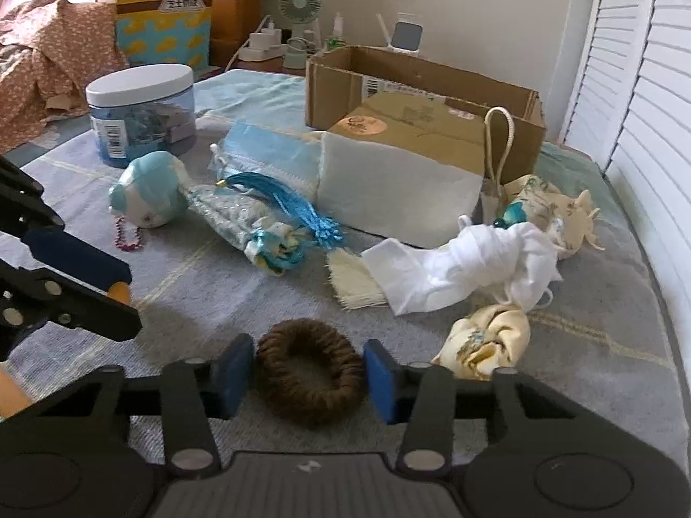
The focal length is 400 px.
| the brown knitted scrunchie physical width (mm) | 40 |
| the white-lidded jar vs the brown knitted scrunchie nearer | brown knitted scrunchie |
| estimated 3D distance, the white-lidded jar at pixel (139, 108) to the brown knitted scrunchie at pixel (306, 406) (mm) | 264 |
